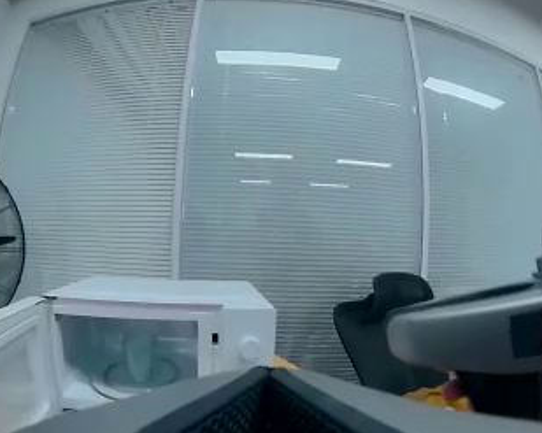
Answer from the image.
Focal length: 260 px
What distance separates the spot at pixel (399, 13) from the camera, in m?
That's 1.204 metres.

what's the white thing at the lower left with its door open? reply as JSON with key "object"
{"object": "microwave"}

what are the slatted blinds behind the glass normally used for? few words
blocking light and giving privacy

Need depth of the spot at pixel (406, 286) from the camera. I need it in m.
Around 0.921 metres.

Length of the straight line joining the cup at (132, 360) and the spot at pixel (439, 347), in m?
About 0.569 metres apart.

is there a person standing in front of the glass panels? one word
No

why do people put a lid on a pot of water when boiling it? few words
traps heat so it boils faster

